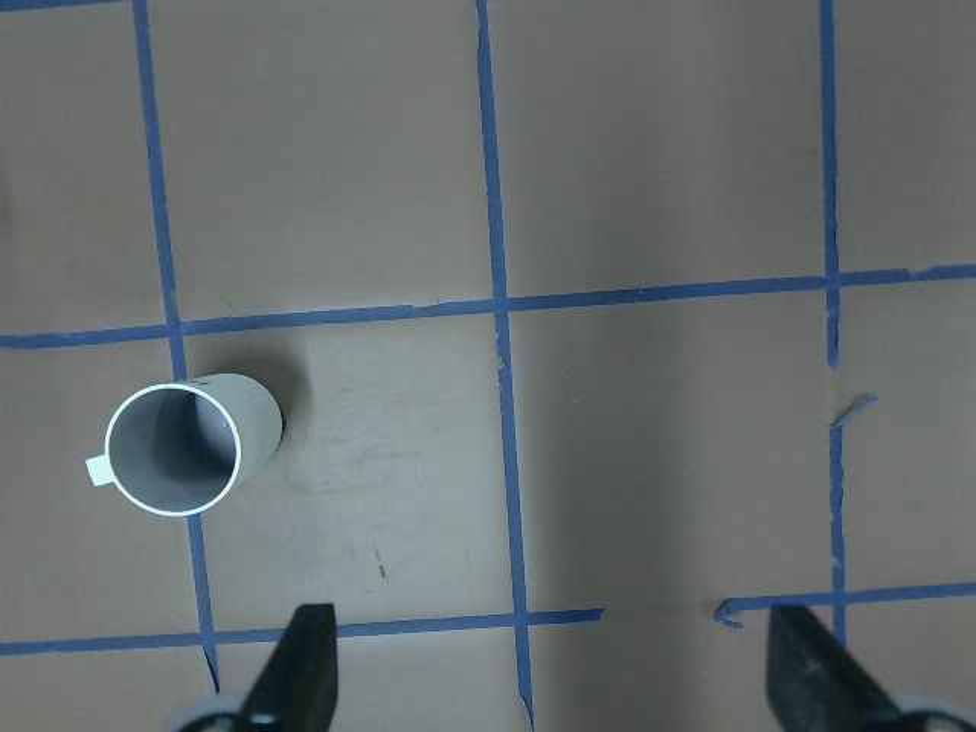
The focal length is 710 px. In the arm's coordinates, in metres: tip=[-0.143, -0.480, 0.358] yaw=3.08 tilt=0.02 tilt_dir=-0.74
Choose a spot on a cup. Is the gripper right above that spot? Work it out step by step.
Cup: pixel (185, 441)
Going straight down, the gripper lands at: (518, 401)
Gap right in the picture ≈ -0.245 m
Gap up in the picture ≈ -0.026 m
Picture right, in the arm's axes = (cos(yaw), sin(yaw)) = (cos(3.08), sin(3.08)) = (-0.998, 0.062)
Picture up, in the arm's axes = (-sin(yaw), cos(yaw)) = (-0.062, -0.998)
Move = gap right × picture right + gap up × picture up = -0.245 × (-0.998, 0.062) + (-0.026) × (-0.062, -0.998) = (0.246, 0.011) m
New position = tip + move = (-0.143, -0.480) + (0.246, 0.011) = (0.103, -0.469) m
Length of the move = √(0.246² + 0.011²) = 0.246 m
Lined up (within 0.02 m)? 0.246 ≥ 0.02, so no
